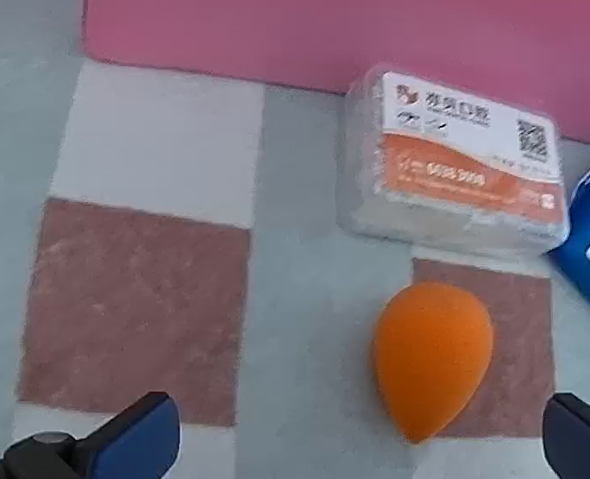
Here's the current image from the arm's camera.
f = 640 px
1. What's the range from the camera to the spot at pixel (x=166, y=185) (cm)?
About 22.2 centimeters
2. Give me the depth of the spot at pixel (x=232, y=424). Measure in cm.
About 20.2 centimeters
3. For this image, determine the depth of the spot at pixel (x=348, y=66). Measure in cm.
About 23.6 centimeters
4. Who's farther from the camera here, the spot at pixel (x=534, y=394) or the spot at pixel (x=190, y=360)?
The spot at pixel (x=534, y=394)
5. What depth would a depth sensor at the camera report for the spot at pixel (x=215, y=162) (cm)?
About 23.1 centimeters
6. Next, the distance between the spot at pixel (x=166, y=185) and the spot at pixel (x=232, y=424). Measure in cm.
About 8.4 centimeters
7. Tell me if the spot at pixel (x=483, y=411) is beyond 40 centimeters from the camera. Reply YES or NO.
NO
